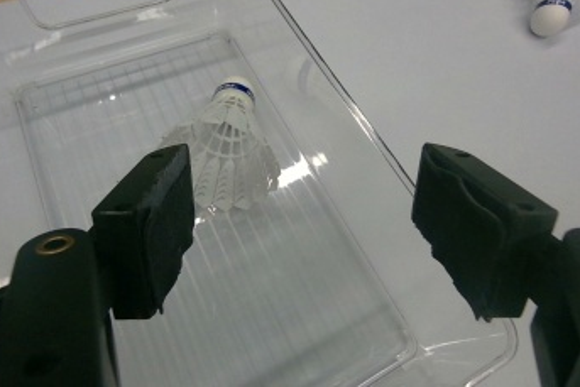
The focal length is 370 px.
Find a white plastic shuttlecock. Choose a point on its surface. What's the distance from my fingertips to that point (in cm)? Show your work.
Where the fingertips would meet: at (295, 168), depth ≈ 10.8 cm
White plastic shuttlecock: at (235, 166), depth ≈ 22.2 cm
Ahead = object depth - fingertip depth = 22.2 - 10.8 = 11.4 cm
Right of the fingertips ≈ -3.1 cm
Down from the fingertips ≈ -0.6 cm
Straight-line distance = √(ahead² + right² + down²) = √(11.4² + (-3.1)² + (-0.6)²) = 11.8 cm
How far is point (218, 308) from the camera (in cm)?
19.1
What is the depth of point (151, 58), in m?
0.26
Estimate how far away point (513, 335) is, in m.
0.20
